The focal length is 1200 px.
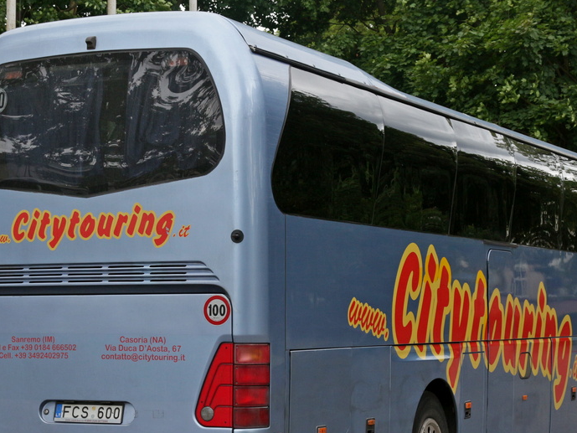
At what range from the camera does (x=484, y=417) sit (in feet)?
36.7

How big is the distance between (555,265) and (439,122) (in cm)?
335

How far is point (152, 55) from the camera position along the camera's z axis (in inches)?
317

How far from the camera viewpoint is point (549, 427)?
13.0 metres

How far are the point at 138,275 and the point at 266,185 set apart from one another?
1042 millimetres

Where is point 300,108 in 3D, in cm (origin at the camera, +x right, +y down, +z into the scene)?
(8, -75, 835)

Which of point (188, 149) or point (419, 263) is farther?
point (419, 263)

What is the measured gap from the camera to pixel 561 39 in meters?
30.3

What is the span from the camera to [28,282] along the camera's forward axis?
326 inches

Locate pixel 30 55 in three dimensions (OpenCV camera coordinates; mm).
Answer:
(-1829, -1140, 8515)

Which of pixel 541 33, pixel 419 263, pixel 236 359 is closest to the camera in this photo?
pixel 236 359

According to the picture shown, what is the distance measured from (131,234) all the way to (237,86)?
120cm

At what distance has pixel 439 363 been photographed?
10267mm

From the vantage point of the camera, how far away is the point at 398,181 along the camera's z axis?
961 centimetres

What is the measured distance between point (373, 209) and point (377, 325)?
0.89 m

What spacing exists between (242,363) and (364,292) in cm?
170

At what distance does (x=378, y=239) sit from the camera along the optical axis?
9.26 m

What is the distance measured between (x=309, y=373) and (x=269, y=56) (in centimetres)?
218

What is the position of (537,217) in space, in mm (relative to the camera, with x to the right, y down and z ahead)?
(2641, 9, 12730)

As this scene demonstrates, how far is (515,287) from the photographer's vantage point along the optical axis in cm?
1210

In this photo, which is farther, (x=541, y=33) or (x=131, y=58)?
(x=541, y=33)

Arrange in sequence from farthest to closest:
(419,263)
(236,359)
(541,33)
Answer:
(541,33)
(419,263)
(236,359)
